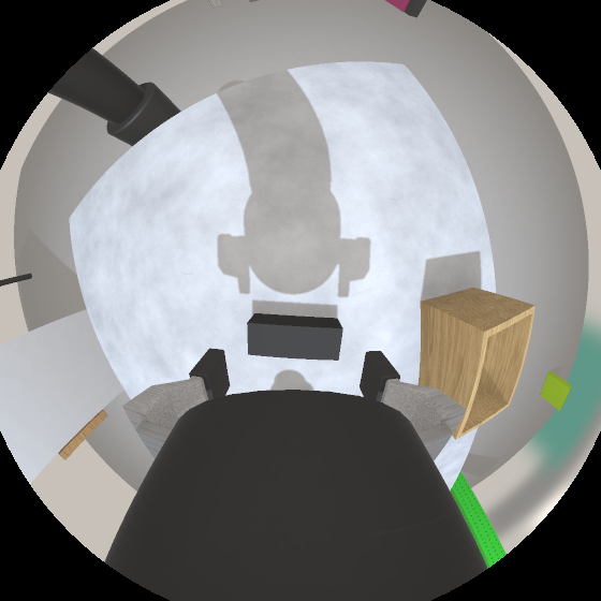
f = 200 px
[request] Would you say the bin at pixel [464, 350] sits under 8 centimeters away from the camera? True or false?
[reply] false
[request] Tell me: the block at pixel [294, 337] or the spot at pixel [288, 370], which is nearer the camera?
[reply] the block at pixel [294, 337]
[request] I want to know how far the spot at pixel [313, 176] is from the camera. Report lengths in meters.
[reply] 0.153 meters
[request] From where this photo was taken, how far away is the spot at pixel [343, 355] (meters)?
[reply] 0.188 meters
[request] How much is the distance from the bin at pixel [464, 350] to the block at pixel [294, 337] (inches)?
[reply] 5.2 inches
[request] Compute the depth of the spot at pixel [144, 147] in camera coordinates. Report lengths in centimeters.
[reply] 13.9 centimeters
